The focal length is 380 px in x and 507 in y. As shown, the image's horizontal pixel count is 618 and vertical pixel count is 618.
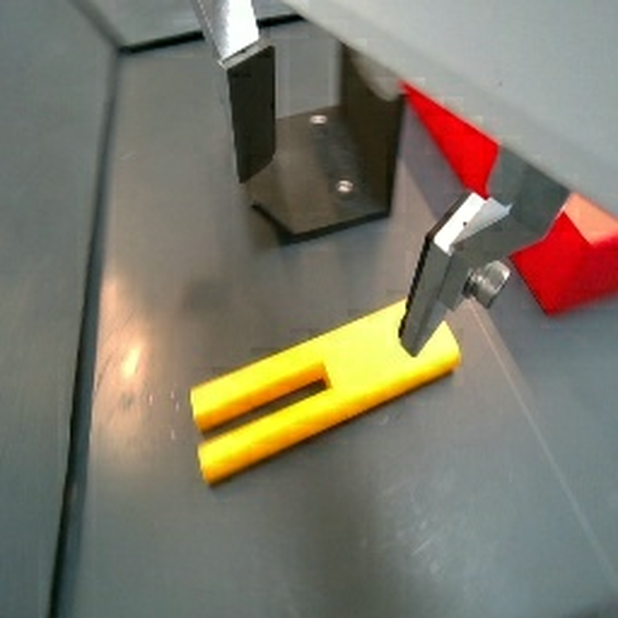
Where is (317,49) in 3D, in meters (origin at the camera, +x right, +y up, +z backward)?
(0.018, 0.223, -0.427)

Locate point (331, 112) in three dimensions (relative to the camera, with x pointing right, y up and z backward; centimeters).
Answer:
(2.8, 13.9, -34.9)

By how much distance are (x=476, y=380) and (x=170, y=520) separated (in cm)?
17.9

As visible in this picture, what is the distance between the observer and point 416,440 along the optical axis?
8.09 inches

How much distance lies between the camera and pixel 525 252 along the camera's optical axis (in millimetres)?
249

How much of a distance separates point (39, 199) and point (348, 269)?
22.2 cm

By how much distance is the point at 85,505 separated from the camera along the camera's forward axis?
197 mm

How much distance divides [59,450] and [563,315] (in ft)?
1.00

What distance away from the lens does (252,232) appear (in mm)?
289

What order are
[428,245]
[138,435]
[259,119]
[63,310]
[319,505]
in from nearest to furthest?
[428,245], [259,119], [319,505], [138,435], [63,310]

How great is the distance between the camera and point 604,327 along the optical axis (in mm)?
234

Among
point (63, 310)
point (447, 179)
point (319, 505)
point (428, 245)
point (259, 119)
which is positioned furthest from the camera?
point (447, 179)

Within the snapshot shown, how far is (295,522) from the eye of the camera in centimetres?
18.9

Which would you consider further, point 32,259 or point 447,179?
point 447,179

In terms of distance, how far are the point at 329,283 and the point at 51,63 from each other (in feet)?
1.01

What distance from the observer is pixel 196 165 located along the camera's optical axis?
333mm

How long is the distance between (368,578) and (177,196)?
25.4 cm

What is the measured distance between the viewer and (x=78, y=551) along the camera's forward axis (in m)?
0.19

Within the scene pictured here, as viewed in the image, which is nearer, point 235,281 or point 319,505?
point 319,505

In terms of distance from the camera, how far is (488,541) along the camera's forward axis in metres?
0.18

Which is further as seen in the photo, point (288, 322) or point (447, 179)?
point (447, 179)

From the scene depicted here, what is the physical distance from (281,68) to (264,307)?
251 millimetres

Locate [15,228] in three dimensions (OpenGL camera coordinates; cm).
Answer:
(-18.5, 4.0, -24.2)
